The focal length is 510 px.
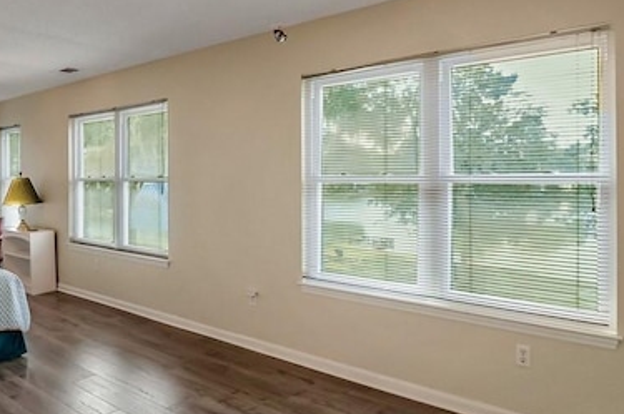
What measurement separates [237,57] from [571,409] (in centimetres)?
314

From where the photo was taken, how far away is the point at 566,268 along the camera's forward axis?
9.45 feet

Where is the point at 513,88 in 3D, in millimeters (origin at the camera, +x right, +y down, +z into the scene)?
(1075, -653, 2957)

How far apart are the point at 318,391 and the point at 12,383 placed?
200 cm

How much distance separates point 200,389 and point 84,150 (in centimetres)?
353

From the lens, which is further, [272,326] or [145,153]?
[145,153]

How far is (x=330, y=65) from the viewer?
11.5 feet

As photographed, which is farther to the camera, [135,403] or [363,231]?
[363,231]

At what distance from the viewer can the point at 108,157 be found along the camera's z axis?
17.2ft

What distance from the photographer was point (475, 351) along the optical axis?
3055 millimetres

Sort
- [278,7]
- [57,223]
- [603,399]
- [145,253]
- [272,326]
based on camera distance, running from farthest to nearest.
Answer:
[57,223] > [145,253] > [272,326] > [278,7] > [603,399]

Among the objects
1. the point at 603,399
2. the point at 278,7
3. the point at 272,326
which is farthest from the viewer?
the point at 272,326

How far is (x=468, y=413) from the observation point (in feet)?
10.0

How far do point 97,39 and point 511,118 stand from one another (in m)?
2.99

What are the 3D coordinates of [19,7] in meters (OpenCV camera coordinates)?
(-1.87, -1.28, 2.95)

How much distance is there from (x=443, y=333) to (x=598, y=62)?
5.40 feet

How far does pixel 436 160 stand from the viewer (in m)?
3.17

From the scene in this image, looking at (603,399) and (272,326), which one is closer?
(603,399)

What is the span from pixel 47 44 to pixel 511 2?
3.34 m

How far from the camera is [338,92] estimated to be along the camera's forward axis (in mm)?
3573

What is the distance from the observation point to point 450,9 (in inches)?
120

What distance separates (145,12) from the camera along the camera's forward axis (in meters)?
3.21

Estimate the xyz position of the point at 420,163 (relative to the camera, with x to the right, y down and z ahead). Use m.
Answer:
(0.64, -0.27, 3.23)
